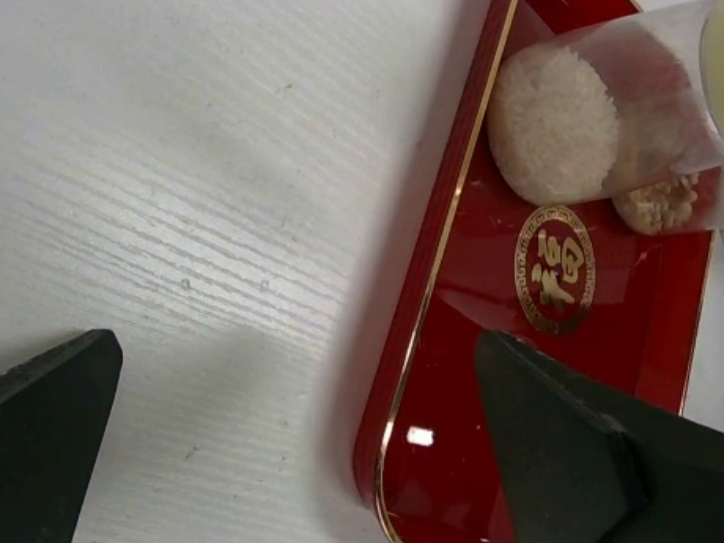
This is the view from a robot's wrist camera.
From where the picture was taken, the point at (340, 461) is about 19.3 cm away.
The camera's distance to the point at (661, 151) comes out to 20.4 cm.
The z-distance from the camera to the point at (664, 446) is 7.9 cm.
Along the camera's viewing axis, the point at (298, 131) is 18.8 cm out.
The image puts the point at (312, 348) at a depth of 18.8 cm.
The image puts the point at (578, 103) at a depth of 21.2 cm.
Between the point at (254, 188) and the point at (664, 446), the distance is 12.9 cm.
